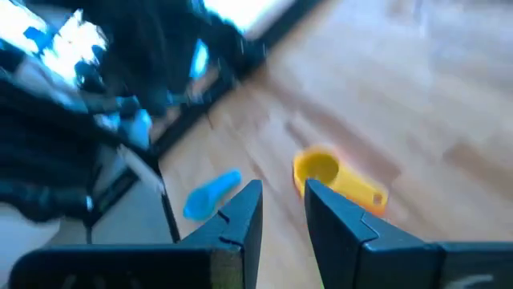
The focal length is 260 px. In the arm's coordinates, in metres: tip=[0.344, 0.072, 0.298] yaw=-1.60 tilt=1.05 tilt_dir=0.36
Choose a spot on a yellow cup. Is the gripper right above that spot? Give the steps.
Yellow cup: pixel (337, 180)
Spot straight below the gripper: (405, 271)
Offset right in the picture: about -0.047 m
Offset up in the picture: about 0.112 m
Picture right, in the arm's axes = (cos(yaw), sin(yaw)) = (cos(-1.60), sin(-1.60)) = (-0.029, -1.000)
Picture up, in the arm's axes = (-sin(yaw), cos(yaw)) = (1.000, -0.029)
Move = offset right * picture right + offset up * picture up = -0.047 * (-0.029, -1.000) + 0.112 * (1.000, -0.029) = (0.113, 0.044) m
Goal = tip + move = (0.344, 0.072) + (0.113, 0.044) = (0.457, 0.116) m
Length of the move = sqrt(0.113^2 + 0.044^2) = 0.121 m
Lined up (within 0.02 m)? 0.121 >= 0.02, so no
